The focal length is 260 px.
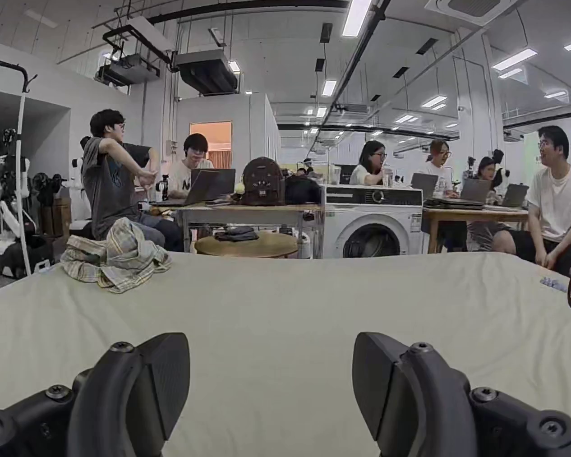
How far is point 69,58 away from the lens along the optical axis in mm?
3551

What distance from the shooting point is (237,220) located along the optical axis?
147.8cm

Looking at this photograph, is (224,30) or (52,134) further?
(224,30)

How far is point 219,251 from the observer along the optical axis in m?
1.556

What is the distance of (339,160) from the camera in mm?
7462

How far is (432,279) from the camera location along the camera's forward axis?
725mm

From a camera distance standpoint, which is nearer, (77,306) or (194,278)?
(77,306)

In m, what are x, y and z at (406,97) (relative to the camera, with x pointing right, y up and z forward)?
(3.911, 4.090, 6.925)

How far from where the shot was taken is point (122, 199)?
1360 millimetres

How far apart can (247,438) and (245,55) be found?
795.9 centimetres

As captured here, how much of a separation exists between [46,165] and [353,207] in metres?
5.187

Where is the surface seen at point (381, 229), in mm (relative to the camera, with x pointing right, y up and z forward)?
(543, -7, 1397)

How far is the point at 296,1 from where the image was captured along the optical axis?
2760 millimetres

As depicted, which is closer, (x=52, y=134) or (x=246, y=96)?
(x=52, y=134)

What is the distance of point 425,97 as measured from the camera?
251.13 inches

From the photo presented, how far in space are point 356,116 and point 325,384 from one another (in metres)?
8.300

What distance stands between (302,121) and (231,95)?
2.531 metres

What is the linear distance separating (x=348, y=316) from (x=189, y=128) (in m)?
6.324

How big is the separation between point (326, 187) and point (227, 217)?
58.5 centimetres

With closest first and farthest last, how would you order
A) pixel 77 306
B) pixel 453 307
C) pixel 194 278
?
pixel 77 306 → pixel 453 307 → pixel 194 278

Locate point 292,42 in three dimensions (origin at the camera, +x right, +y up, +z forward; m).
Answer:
(0.282, 5.207, 5.972)

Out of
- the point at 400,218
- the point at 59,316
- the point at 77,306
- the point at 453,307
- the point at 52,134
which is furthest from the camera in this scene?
the point at 52,134

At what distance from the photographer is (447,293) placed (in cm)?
61.1
